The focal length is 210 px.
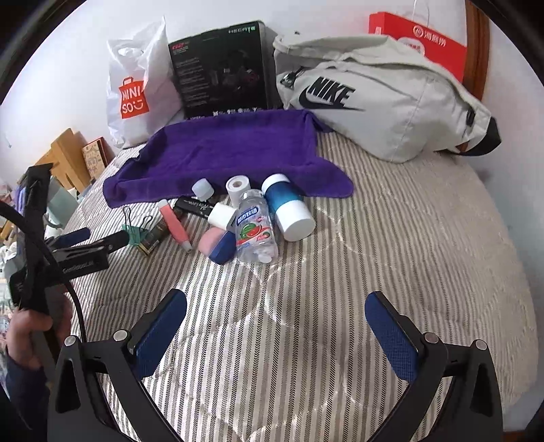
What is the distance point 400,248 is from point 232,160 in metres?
0.28

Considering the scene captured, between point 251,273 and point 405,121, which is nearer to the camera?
point 251,273

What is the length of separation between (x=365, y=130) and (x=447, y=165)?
20.1 centimetres

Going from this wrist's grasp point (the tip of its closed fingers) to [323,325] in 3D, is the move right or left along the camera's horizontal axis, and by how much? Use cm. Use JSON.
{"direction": "right", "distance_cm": 4.0}

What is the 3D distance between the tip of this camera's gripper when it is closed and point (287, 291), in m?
0.06

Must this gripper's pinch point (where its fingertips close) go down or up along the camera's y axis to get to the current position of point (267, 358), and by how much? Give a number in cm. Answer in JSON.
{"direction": "down", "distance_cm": 7.0}

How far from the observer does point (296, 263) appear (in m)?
0.21

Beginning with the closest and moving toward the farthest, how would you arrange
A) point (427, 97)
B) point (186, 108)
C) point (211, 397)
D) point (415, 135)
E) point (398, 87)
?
point (211, 397) → point (427, 97) → point (398, 87) → point (415, 135) → point (186, 108)

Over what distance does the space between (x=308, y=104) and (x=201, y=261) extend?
32.9cm

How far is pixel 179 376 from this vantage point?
141mm

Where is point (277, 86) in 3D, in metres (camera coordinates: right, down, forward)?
(0.002, -0.321, 0.383)

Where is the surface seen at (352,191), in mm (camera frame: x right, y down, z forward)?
(97, -50, 251)

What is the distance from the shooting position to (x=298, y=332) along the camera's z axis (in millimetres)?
164

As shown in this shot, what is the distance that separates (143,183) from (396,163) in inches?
16.02

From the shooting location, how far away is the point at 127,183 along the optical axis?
27.0cm

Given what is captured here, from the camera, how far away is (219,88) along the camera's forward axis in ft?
1.25

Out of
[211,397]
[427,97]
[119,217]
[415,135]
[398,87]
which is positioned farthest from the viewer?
[119,217]

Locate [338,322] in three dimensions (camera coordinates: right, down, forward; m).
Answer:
(0.054, 0.080, 0.165)

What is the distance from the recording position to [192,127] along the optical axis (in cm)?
38.8

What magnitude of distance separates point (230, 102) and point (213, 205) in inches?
12.27

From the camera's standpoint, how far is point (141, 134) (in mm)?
407

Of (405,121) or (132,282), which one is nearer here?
(132,282)

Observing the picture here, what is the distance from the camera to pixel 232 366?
0.15 metres

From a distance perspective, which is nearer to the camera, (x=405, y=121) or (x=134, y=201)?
(x=405, y=121)

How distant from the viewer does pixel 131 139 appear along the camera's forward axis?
41.4 centimetres

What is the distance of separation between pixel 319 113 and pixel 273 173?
0.611 feet

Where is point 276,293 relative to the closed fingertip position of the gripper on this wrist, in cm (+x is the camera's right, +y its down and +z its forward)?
(0.0, 2.1, 5.9)
